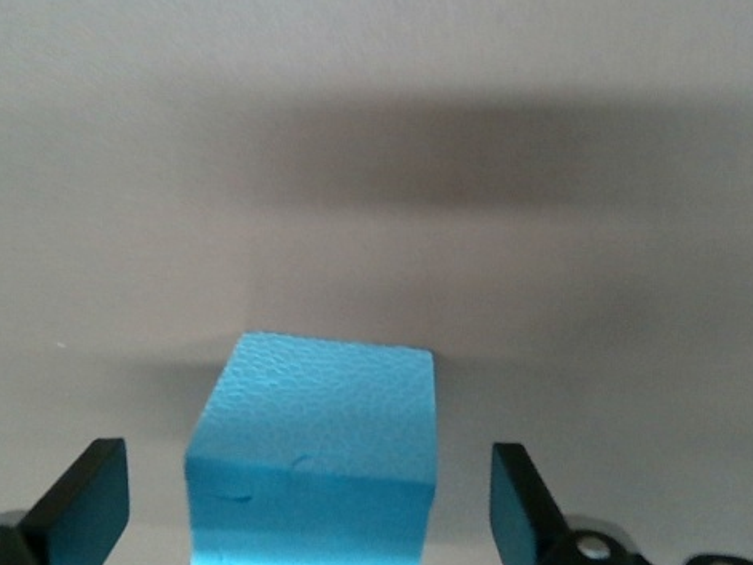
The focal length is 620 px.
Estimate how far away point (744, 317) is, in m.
0.185
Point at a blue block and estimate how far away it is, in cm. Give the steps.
Position in the image: (310, 461)
Opposite edges: (186, 472), (435, 472)
Apparent size = 435 - 186 = 249 px
Actual size ≈ 5.9 cm
Depth = focal length * actual size / apparent size = 620 * 5.9 / 249 = 14.7 cm
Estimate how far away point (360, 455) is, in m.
0.149
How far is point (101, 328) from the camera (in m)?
0.203
